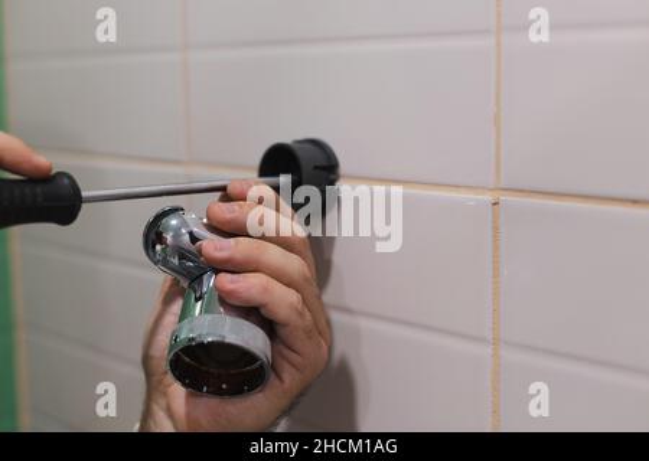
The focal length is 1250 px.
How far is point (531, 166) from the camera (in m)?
0.728
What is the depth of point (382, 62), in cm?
78.4
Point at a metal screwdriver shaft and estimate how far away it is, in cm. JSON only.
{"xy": [165, 190], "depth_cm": 73.6}
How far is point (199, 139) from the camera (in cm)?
90.7
